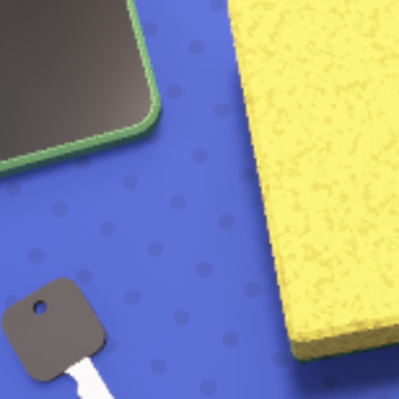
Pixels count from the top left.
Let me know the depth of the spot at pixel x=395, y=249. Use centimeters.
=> Approximately 27.8 centimeters.
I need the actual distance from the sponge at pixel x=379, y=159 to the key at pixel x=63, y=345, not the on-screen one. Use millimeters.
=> Approximately 103 millimeters.
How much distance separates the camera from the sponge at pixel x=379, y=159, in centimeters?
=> Approximately 28.6 centimeters.
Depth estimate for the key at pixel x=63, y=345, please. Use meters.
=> Approximately 0.315 meters.
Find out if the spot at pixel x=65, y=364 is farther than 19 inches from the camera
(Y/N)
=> N.
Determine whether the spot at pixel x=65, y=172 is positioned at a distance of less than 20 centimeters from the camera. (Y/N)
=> N.
